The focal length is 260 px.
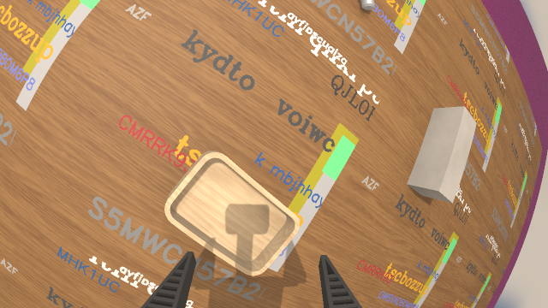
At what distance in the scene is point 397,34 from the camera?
0.32 m

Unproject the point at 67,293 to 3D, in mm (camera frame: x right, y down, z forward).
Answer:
(-241, 163, 205)

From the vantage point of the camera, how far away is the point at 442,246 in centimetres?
39.2

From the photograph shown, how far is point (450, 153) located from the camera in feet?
0.96

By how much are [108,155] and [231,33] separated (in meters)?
0.18

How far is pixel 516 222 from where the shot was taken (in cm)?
54.8

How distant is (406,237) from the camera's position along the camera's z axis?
353mm

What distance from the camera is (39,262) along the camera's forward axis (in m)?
0.19

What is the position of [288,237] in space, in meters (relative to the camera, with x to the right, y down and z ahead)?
(0.015, 0.085, 0.257)

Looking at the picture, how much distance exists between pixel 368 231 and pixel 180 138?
0.26 m

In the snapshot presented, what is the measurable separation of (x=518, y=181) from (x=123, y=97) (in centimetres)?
92.2

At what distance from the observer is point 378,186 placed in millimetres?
324

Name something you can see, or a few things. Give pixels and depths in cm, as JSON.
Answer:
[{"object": "tray", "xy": [230, 214], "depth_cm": 26.1}, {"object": "block", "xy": [443, 153], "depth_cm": 30.3}]

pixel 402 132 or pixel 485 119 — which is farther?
pixel 485 119

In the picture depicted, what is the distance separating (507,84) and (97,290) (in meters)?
0.90

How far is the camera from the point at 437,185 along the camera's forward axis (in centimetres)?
29.1

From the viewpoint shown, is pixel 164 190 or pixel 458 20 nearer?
pixel 164 190

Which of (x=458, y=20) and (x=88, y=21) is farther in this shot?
(x=458, y=20)
